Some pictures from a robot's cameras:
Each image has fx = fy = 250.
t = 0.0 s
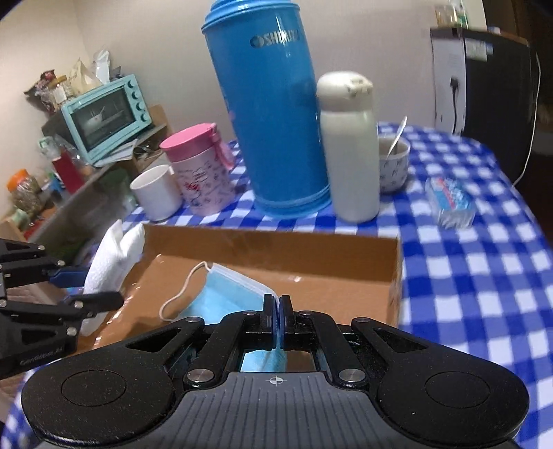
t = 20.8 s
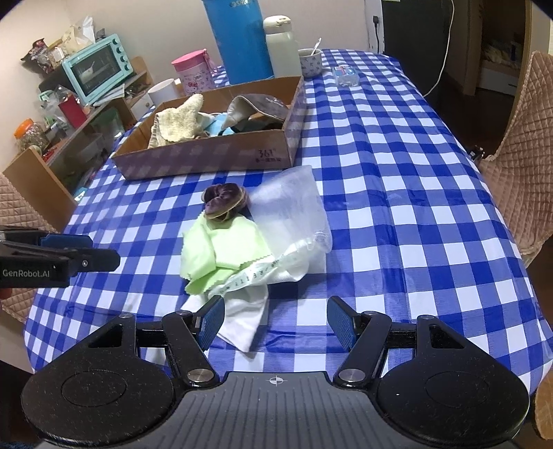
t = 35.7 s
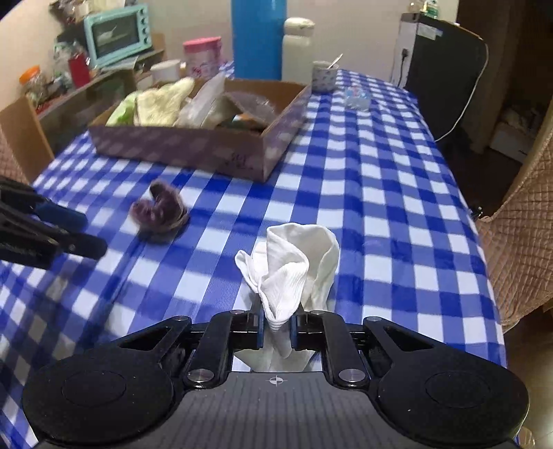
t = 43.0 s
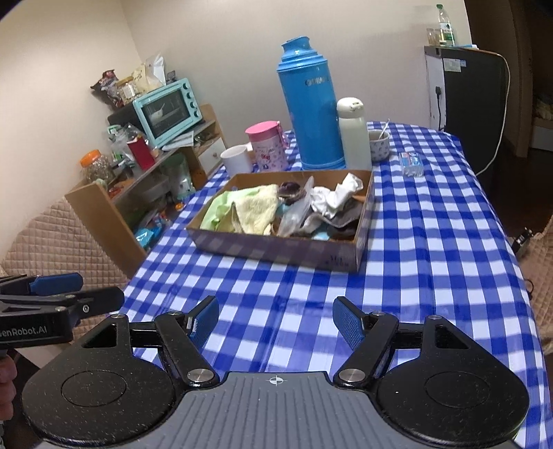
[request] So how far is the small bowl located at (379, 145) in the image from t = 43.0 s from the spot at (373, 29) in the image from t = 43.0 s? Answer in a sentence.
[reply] The segment joining the small bowl located at (379, 145) in the image from t = 43.0 s and the spot at (373, 29) in the image from t = 43.0 s has a length of 799 mm.
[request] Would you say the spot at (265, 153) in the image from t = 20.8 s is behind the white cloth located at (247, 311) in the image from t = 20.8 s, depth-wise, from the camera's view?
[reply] yes
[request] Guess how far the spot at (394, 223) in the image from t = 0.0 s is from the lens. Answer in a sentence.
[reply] Relative to the camera, the spot at (394, 223) in the image from t = 0.0 s sits at a depth of 313 mm.
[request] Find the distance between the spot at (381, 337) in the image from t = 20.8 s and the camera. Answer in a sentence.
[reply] The distance from the camera to the spot at (381, 337) in the image from t = 20.8 s is 74 mm.
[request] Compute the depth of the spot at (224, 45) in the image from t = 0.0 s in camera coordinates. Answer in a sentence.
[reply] The camera sees the spot at (224, 45) in the image from t = 0.0 s at a depth of 231 mm.
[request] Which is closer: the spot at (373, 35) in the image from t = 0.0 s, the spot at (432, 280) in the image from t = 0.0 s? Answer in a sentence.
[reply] In the comparison between the spot at (373, 35) in the image from t = 0.0 s and the spot at (432, 280) in the image from t = 0.0 s, the closer to the camera is the spot at (432, 280) in the image from t = 0.0 s.
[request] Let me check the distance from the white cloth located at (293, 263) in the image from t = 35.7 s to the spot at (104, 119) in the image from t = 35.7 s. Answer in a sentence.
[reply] The distance from the white cloth located at (293, 263) in the image from t = 35.7 s to the spot at (104, 119) in the image from t = 35.7 s is 459 mm.
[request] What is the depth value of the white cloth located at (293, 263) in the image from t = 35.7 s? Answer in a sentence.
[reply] Relative to the camera, the white cloth located at (293, 263) in the image from t = 35.7 s sits at a depth of 129 mm.
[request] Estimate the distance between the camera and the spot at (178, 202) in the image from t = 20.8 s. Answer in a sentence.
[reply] The spot at (178, 202) in the image from t = 20.8 s has a depth from the camera of 371 mm.
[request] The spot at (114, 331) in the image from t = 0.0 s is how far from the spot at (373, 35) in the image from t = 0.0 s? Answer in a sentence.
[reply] Going straight from the spot at (373, 35) in the image from t = 0.0 s to the spot at (114, 331) in the image from t = 0.0 s covers 1107 mm.
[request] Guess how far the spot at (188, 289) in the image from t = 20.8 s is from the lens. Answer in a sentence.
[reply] The camera is separated from the spot at (188, 289) in the image from t = 20.8 s by 230 mm.
